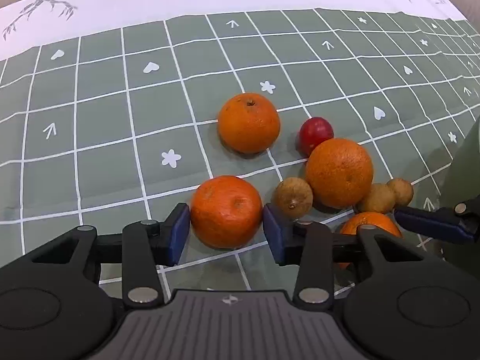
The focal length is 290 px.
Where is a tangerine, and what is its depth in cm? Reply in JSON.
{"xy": [227, 205], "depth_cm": 15.0}
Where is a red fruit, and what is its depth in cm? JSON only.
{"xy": [316, 129], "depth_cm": 20.2}
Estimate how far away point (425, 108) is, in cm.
26.6
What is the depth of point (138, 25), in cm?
28.8
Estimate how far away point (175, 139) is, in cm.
21.4
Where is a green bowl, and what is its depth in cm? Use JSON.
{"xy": [458, 180], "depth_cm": 16.1}
